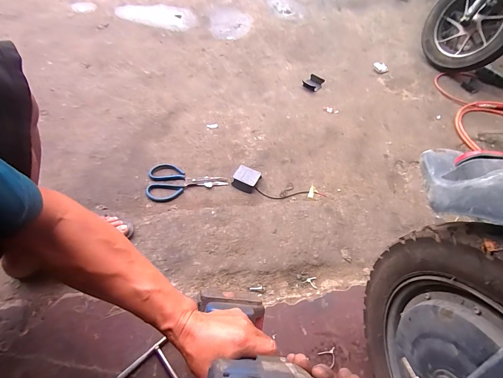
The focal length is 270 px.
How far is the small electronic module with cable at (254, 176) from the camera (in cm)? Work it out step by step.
Edge pixels: (236, 169), (326, 196)
True span ≈ 26.9 cm
Span in the image = √((326 − 236)² + (196 − 169)²) = 94 px
Distance = focal length × true span ÷ span in the image = 270 × 26.9 ÷ 94 = 77.3 cm
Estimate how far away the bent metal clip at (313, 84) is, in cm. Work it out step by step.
Edge pixels: (303, 80), (319, 89)
True span ≈ 7.6 cm
Span in the image = √((319 − 303)² + (89 − 80)²) = 18 px
Distance = focal length × true span ÷ span in the image = 270 × 7.6 ÷ 18 = 114.0 cm
